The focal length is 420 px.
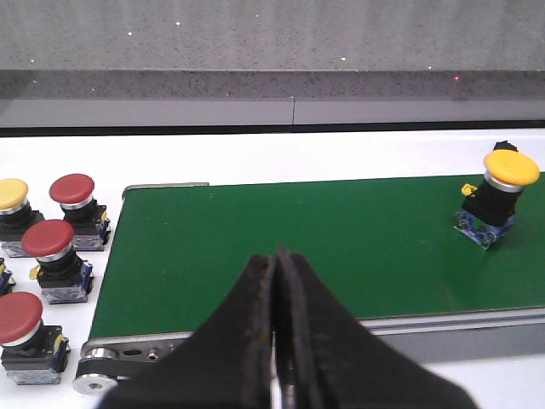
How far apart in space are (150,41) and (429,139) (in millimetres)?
405

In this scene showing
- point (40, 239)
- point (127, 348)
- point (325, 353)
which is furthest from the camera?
point (40, 239)

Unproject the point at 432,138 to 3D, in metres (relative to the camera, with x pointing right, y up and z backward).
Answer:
(0.220, 0.065, -0.582)

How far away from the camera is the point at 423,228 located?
0.357 metres

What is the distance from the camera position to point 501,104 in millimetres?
583

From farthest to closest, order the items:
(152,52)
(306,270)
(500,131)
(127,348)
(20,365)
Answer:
(500,131), (152,52), (20,365), (127,348), (306,270)

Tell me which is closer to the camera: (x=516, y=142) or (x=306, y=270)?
(x=306, y=270)

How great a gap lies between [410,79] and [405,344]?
0.349m

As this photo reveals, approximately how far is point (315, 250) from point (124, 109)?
1.139 feet

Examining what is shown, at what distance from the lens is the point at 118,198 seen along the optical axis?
0.474 metres

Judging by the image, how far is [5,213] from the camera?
0.369m

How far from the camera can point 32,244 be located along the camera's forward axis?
1.075ft

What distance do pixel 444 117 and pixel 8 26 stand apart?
24.70 inches

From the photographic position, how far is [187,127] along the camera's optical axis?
577 mm

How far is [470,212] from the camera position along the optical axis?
1.122 feet

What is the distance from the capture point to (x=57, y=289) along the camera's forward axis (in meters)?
0.359

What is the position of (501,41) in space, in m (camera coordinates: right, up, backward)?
(0.325, 0.206, -0.602)

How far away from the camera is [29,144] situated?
0.546 meters

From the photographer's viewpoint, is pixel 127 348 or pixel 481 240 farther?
pixel 481 240

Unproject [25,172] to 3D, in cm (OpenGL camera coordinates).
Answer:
(-29.5, 1.6, -50.3)

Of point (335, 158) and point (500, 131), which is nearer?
point (335, 158)

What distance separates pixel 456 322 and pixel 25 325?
296 millimetres

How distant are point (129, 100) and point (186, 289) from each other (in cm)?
32.1
